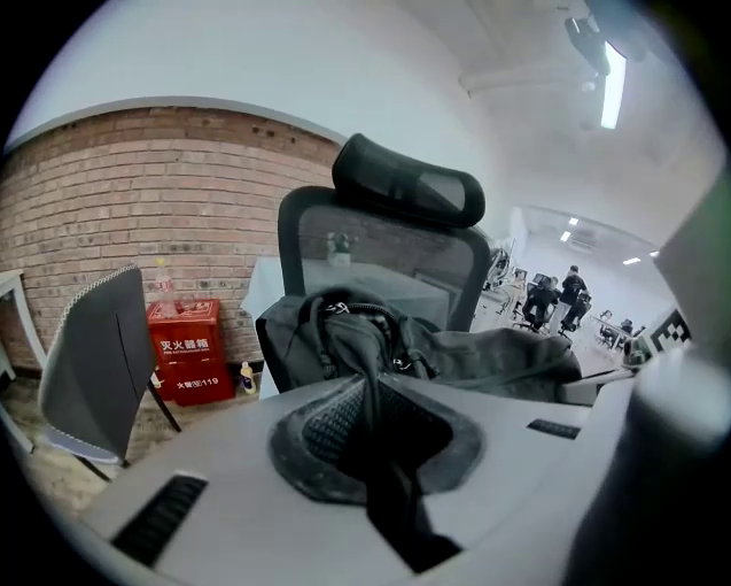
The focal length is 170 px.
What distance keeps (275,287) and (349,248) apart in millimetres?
479

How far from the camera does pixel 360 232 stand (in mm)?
335

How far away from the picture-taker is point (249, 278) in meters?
0.783

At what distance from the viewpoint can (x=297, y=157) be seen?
2.293 ft

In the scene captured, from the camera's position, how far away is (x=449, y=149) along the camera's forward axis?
3.647 feet

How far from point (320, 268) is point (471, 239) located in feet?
1.236

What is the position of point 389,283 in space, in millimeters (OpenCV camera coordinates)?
(51, -21, 364)

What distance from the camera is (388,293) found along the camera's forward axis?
0.365 meters

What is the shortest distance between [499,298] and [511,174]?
99.45 inches

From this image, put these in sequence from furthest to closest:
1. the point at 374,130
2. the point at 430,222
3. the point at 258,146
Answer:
the point at 374,130 > the point at 258,146 > the point at 430,222

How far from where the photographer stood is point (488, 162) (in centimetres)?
151.2

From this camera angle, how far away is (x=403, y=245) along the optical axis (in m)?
0.359

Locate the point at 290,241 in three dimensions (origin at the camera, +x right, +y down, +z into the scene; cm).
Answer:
(-13.8, -9.5, 29.9)

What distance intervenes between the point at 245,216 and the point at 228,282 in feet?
1.072

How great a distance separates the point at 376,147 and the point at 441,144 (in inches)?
50.47

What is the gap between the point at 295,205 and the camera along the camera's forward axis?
0.288 m

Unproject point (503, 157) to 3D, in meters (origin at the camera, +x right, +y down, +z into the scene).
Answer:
(1.977, -1.938, 1.686)

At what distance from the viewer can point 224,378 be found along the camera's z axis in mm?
685

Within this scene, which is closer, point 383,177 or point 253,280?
point 383,177

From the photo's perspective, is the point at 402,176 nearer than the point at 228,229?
Yes

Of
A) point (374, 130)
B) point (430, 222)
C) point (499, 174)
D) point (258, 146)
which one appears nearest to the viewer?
point (430, 222)

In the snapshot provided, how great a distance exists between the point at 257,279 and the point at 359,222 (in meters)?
0.608

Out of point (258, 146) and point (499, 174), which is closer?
point (258, 146)
